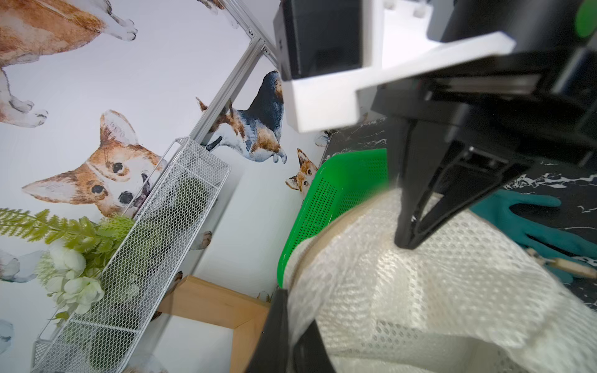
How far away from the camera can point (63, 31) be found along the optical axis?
40.6cm

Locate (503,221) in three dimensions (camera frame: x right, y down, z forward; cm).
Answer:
(35.8, 6.2, 35.2)

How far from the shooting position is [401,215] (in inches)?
5.37

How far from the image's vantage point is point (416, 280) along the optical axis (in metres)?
0.15

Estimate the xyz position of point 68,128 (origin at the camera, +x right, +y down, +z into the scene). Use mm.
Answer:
(-430, -97, 401)

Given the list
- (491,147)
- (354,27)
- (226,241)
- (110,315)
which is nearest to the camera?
(354,27)

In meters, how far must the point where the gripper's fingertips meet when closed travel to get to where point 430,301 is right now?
0.11

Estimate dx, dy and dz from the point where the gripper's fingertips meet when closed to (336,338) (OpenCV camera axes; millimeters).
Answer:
(27, 38, 31)

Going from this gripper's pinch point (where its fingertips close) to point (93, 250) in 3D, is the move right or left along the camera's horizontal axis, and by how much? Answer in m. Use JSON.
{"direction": "left", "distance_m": 0.293}

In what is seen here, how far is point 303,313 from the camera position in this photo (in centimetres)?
7.8

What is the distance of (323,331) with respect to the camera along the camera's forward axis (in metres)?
0.07

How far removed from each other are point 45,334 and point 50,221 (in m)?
0.20

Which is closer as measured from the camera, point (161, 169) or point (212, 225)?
point (161, 169)

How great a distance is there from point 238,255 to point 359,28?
61.3 centimetres

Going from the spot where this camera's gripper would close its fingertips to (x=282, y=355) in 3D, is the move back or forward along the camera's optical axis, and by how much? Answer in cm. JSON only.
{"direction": "back", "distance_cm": 3.5}

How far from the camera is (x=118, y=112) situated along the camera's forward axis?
0.45m

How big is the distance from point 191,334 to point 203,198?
0.34 metres

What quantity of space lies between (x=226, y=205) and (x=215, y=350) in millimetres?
356

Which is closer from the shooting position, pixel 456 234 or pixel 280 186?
pixel 456 234

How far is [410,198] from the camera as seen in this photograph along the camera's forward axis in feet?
0.42

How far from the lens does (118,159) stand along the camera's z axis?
1.464ft

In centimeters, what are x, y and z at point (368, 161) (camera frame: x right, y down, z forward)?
(20.2, -5.1, 54.8)

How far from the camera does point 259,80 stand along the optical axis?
69.1 cm

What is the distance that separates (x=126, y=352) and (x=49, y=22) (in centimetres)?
57.7

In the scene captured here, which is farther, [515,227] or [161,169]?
[161,169]

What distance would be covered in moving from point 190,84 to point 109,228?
1.259 ft

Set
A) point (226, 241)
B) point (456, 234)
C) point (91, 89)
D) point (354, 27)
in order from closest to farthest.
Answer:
point (354, 27)
point (456, 234)
point (91, 89)
point (226, 241)
